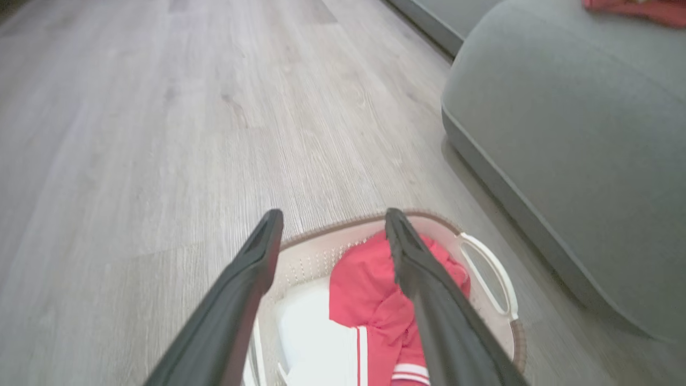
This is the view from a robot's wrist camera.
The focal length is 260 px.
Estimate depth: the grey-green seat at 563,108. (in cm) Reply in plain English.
Looks like 35.6 cm.
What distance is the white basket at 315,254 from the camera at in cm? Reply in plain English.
Estimated at 38.4 cm.
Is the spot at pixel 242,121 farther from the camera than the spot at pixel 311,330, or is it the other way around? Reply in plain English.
It's the spot at pixel 242,121.
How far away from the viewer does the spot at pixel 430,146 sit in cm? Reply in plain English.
That's 69.3 cm.
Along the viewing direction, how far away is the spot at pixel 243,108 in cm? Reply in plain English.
Depth: 76.1 cm.
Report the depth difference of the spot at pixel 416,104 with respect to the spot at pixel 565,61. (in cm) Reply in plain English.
Roughly 45.2 cm farther from the camera.
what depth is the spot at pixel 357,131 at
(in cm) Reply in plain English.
Maybe 71.8 cm.
